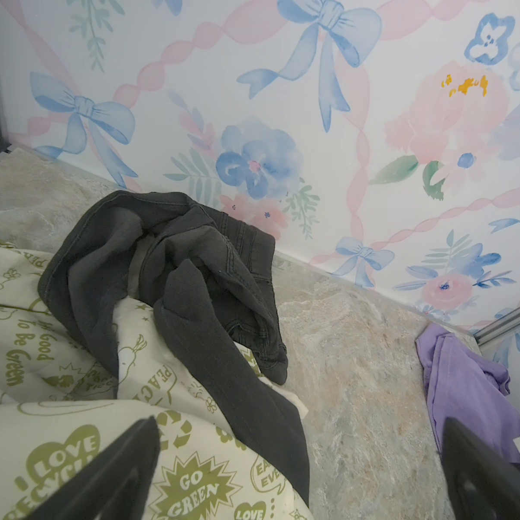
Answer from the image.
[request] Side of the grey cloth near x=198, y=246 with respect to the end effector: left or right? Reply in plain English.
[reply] For alignment with the grey cloth near x=198, y=246, the direction of travel is left.
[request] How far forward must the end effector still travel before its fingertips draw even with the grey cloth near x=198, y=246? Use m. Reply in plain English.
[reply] The along-axis distance from the fingertips to the grey cloth near x=198, y=246 works out to 0.309 meters.
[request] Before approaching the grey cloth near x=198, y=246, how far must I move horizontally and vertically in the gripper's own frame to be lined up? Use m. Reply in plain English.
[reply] In the end effector's frame, pointing the fingers straight at the grey cloth near x=198, y=246 calls for a shift of 0.132 meters to the left and 0.069 meters down.
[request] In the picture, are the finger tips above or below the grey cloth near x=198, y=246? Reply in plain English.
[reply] The finger tips appear below the grey cloth near x=198, y=246 in the picture.
